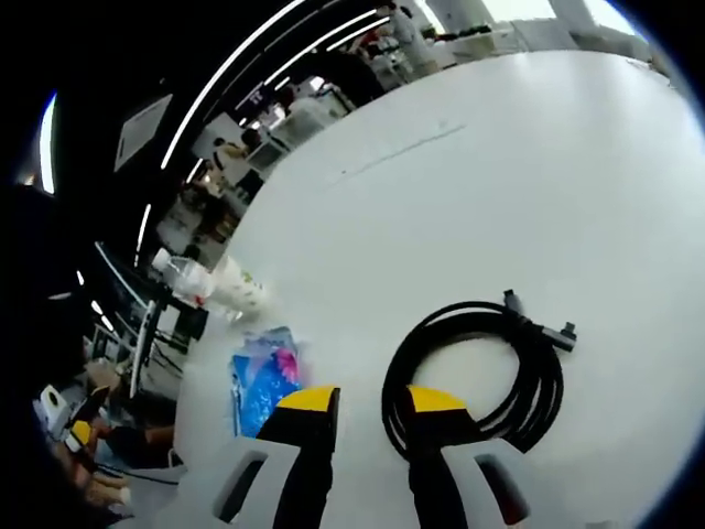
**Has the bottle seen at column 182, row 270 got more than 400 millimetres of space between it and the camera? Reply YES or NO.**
NO

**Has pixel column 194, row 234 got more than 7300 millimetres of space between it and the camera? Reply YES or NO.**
NO

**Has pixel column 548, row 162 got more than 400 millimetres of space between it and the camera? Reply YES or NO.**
NO

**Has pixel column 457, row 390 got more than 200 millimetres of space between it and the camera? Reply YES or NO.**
NO

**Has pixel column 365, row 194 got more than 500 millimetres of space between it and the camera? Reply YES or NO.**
NO

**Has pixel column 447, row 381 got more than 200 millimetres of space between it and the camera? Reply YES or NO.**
NO

